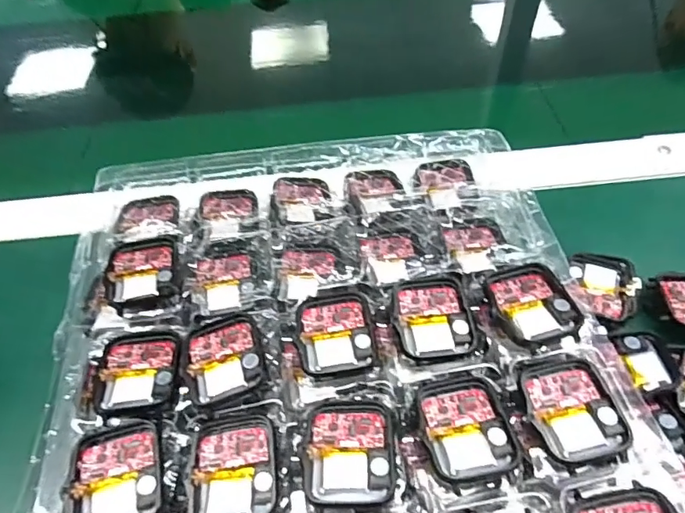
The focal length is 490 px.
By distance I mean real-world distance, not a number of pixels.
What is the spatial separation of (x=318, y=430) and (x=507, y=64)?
0.731 meters

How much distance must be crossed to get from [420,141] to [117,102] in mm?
977

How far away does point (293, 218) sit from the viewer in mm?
304

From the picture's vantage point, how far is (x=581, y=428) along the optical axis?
0.686 ft

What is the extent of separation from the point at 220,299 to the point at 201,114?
38.44 inches

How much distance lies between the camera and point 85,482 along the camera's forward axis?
7.91 inches

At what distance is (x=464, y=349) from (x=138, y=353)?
0.160m

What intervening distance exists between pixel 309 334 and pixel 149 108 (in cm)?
98.7

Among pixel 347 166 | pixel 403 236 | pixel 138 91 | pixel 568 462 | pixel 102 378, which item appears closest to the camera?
pixel 568 462

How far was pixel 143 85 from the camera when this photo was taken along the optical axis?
1.027 meters

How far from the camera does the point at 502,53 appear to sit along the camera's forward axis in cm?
76.4

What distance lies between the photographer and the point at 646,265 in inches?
13.22

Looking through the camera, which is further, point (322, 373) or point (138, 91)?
point (138, 91)

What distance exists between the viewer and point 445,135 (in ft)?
1.074

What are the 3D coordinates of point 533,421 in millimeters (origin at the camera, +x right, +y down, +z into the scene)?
(82, 71, 208)

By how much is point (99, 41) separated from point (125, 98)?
12.0 centimetres

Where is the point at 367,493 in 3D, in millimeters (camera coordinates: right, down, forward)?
(10, 95, 194)

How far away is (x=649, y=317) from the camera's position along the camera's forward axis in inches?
11.42

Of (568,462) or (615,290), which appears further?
(615,290)

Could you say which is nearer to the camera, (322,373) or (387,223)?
(322,373)

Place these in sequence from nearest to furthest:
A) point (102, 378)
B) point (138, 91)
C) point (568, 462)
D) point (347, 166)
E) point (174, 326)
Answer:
point (568, 462), point (102, 378), point (174, 326), point (347, 166), point (138, 91)

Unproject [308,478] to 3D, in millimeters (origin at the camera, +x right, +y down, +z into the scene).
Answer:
(-14, 90, 195)

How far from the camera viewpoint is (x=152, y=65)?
99.9 centimetres
